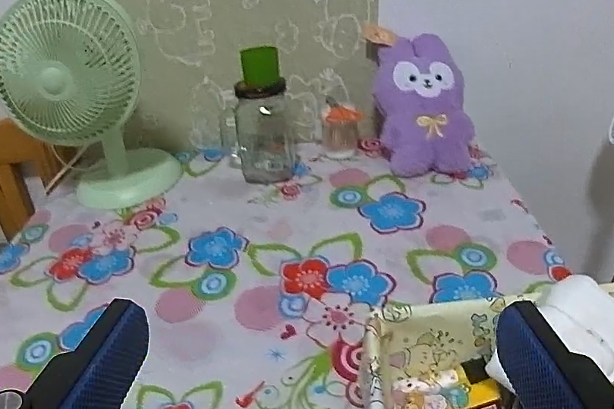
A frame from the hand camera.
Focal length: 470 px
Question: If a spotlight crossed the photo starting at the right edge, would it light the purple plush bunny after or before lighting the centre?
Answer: before

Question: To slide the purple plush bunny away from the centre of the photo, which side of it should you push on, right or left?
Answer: left

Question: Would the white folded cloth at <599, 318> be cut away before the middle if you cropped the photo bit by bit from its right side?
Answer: yes

